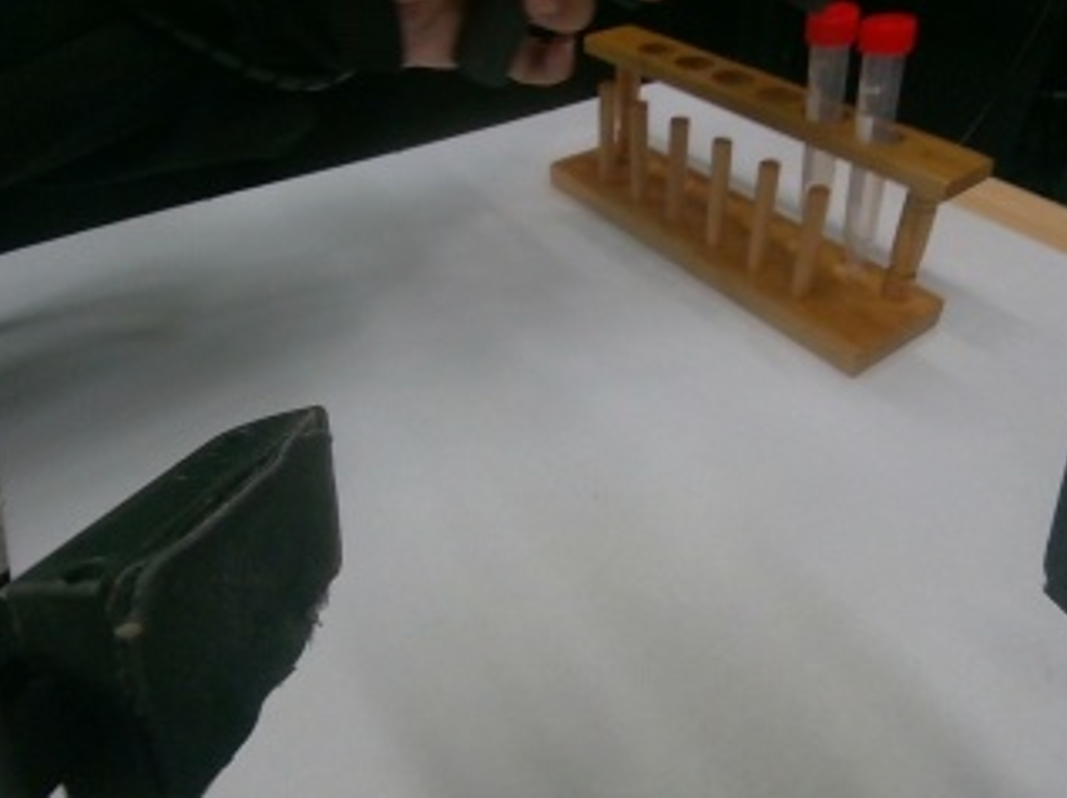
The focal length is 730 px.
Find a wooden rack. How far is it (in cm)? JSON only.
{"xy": [847, 303], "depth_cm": 34.7}
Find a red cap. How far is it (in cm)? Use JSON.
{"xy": [823, 31], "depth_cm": 30.2}
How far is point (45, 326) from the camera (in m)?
0.357
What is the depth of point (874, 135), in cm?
31.5
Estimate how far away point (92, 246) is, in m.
0.412
